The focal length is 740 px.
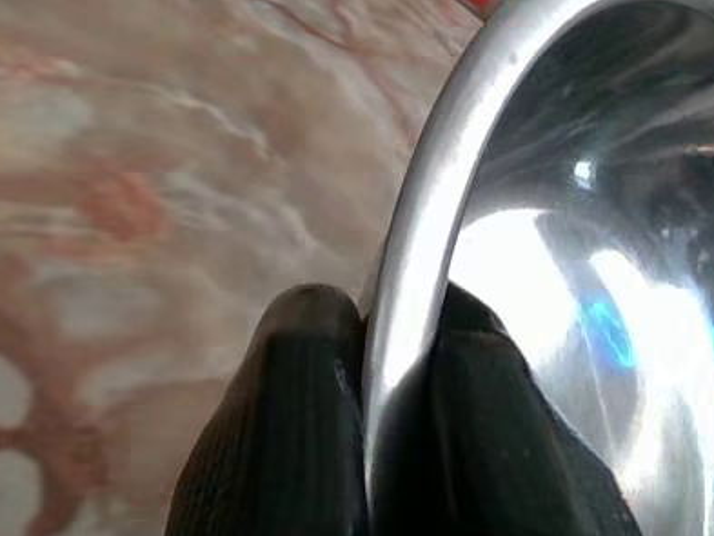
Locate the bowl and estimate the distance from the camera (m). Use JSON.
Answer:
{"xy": [596, 242], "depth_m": 0.163}

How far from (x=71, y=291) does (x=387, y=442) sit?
213 mm

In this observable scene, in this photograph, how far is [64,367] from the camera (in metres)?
0.233

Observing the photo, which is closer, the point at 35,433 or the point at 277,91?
the point at 35,433

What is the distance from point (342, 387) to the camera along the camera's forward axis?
0.064 m

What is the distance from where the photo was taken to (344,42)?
561 millimetres

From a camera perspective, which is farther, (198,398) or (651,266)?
(198,398)

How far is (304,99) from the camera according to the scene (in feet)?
1.509

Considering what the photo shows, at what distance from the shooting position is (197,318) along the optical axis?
28.3cm

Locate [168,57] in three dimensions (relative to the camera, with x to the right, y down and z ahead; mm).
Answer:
(-103, -115, 394)

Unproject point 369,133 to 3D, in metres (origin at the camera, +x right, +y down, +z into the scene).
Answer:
(0.008, -0.088, 0.485)

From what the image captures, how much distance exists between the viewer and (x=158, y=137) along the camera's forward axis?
34.3cm

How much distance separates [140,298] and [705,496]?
0.193 metres

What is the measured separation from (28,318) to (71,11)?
0.660 ft

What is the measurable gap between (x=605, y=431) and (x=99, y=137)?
0.808ft

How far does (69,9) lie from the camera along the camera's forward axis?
36.7cm

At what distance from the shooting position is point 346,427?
0.061 m

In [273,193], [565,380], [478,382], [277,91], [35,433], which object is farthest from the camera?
[277,91]
